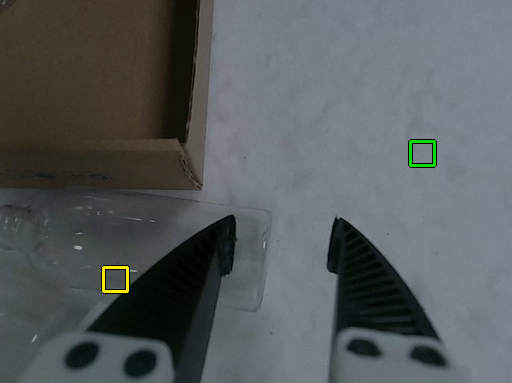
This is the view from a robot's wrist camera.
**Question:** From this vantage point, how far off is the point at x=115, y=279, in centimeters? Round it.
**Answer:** around 17 centimetres

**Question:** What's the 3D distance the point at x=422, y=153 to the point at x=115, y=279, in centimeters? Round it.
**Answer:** around 16 centimetres

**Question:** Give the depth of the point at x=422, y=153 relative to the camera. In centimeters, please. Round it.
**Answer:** around 19 centimetres

